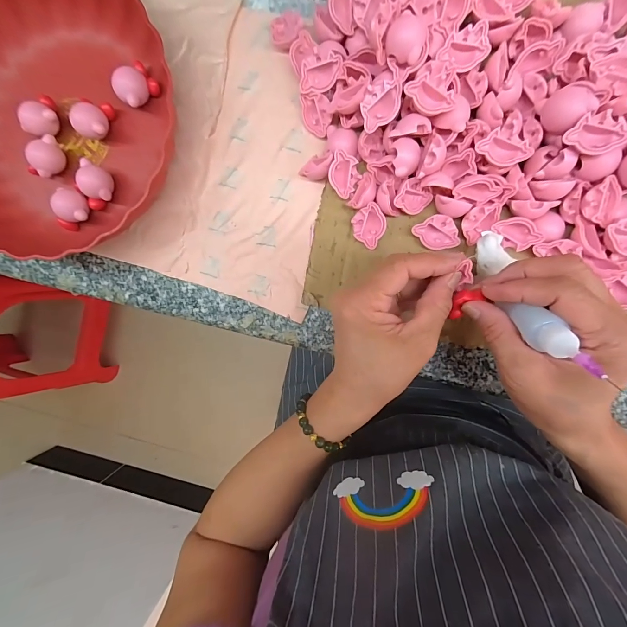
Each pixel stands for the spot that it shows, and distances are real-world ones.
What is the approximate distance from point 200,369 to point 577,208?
1.265 metres

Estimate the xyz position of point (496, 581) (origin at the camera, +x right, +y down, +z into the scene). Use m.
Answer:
(0.093, 0.136, 0.164)

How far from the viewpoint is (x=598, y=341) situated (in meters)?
0.175

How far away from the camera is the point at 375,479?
22.7 centimetres

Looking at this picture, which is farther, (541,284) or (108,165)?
(108,165)

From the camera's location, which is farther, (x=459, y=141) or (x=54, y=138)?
(x=54, y=138)

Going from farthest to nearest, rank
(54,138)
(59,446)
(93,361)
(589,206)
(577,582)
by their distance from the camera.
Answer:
(59,446), (93,361), (54,138), (589,206), (577,582)

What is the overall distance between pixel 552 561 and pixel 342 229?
25.8 centimetres

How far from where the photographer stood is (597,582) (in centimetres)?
16.1

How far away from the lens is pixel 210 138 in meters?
0.304

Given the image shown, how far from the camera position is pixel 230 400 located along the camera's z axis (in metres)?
1.344

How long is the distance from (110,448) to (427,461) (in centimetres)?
133.0

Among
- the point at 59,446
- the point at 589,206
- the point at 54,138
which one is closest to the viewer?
the point at 589,206

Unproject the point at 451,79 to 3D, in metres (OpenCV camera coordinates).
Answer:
(0.106, -0.179, 0.248)

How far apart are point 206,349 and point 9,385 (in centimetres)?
58.3

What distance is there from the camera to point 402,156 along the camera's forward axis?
247 millimetres

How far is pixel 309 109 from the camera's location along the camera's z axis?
0.282 metres

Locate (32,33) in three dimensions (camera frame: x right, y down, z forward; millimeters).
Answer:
(-269, -268, 310)

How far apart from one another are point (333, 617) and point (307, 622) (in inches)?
0.51

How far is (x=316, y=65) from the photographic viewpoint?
0.261 metres

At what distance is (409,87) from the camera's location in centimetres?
23.5

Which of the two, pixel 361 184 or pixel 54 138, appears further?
pixel 54 138

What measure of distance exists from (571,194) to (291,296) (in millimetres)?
238
